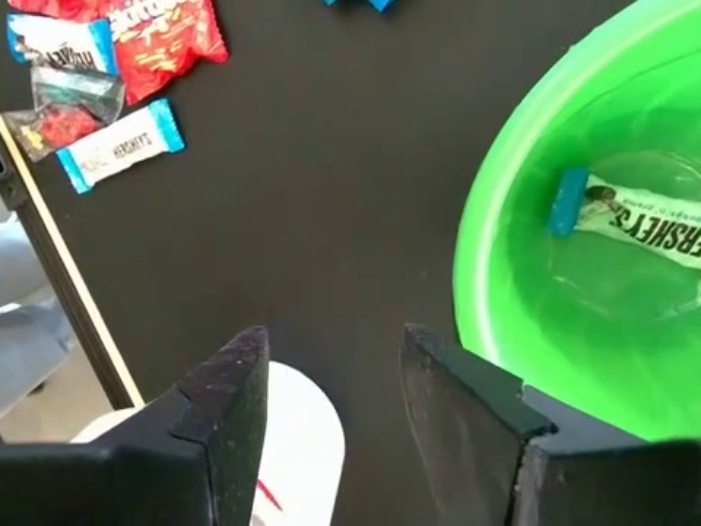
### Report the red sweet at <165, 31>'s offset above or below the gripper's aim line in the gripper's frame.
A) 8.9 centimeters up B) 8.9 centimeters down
A)

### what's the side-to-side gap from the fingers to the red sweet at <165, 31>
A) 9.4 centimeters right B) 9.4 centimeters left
B)

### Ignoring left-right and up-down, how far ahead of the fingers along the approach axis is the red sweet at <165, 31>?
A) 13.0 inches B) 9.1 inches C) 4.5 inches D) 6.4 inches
B)

